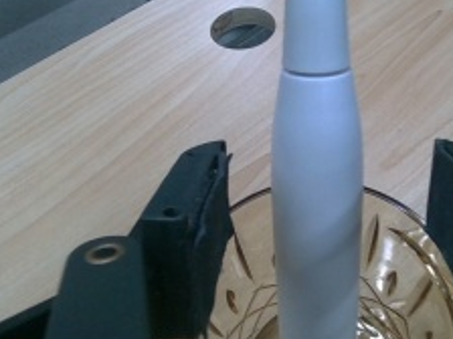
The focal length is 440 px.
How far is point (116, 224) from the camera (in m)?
0.239
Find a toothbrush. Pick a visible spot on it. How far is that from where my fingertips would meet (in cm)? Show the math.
Where the fingertips would meet: at (320, 178), depth ≈ 11.4 cm
Toothbrush: at (316, 146), depth ≈ 8.1 cm
Ahead = object depth - fingertip depth = 8.1 - 11.4 = -3.3 cm
Right of the fingertips ≈ -0.3 cm
Down from the fingertips ≈ -0.8 cm
Distance = sqrt(ahead^2 + right^2 + down^2) = sqrt((-3.3)^2 + (-0.3)^2 + (-0.8)^2) = 3.4 cm
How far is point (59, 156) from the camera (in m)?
0.270
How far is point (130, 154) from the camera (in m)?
0.267
